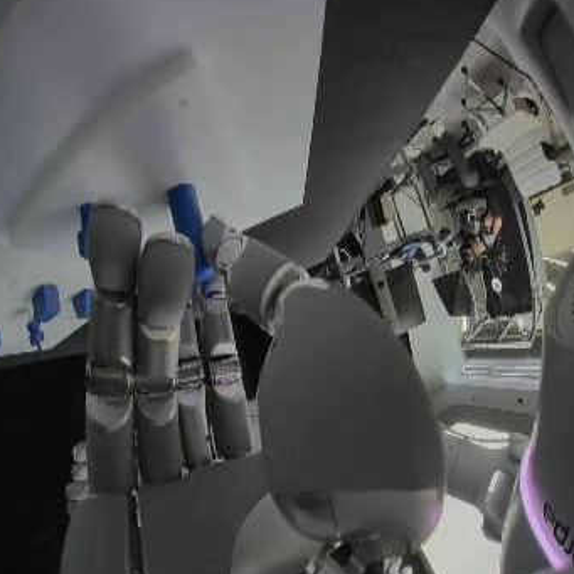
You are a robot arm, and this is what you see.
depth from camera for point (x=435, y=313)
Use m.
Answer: 2.850 metres
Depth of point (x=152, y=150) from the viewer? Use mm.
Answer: 86 millimetres
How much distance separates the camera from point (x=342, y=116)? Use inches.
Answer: 5.1 inches
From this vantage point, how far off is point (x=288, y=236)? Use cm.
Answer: 31.0 centimetres
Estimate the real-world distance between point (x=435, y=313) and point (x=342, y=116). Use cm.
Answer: 342.4 centimetres
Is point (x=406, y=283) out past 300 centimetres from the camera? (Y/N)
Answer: N
